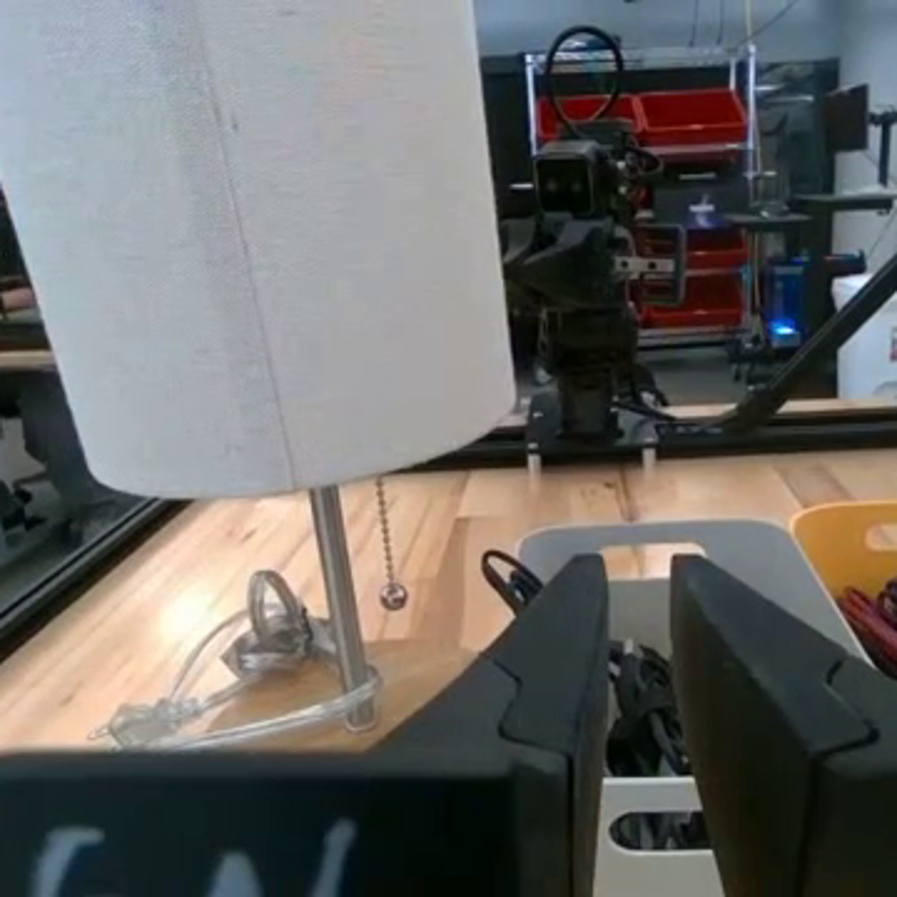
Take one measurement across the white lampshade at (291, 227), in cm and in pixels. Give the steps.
Physical span ≈ 14.7 cm
Edge pixels: (27, 255), (495, 206)
Span in the image = √((495 − 27)² + (255 − 206)²) = 471 px
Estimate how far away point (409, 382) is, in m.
0.255
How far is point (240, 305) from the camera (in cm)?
22.6
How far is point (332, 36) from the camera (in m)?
0.220
